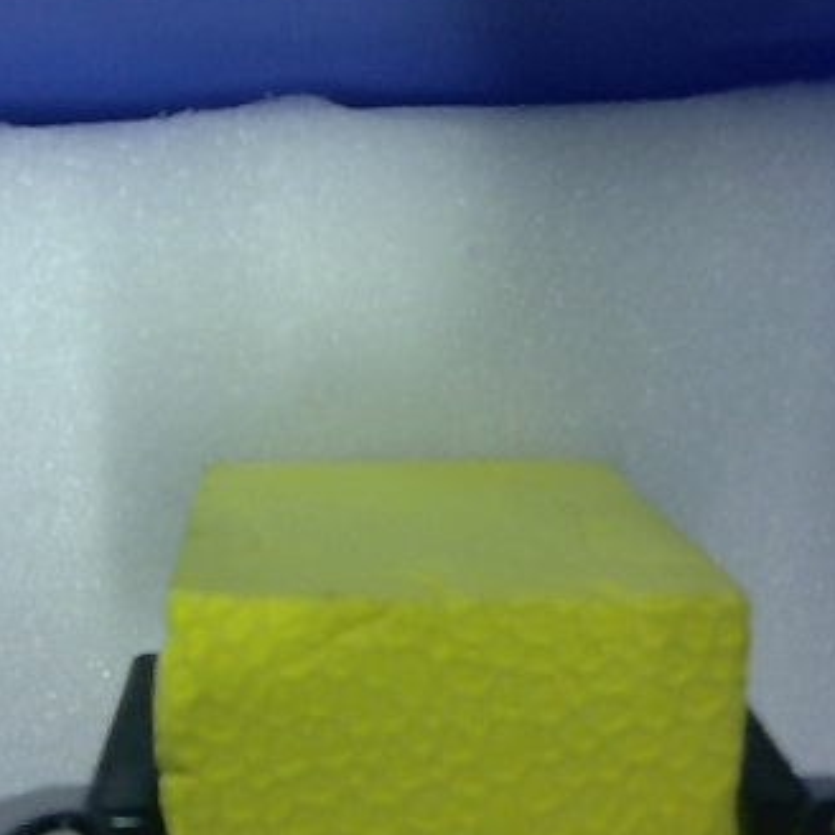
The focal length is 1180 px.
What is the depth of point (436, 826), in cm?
11.3
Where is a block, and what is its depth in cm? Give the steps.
Location: (454, 670)
Edges: (154, 679), (747, 679)
Apparent span = 747 - 154 = 593 px
True span ≈ 5.7 cm
Distance from the camera = focal length · true span / apparent span = 1180 · 5.7 / 593 = 11.3 cm
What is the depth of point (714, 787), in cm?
11.3
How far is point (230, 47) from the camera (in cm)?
16.5
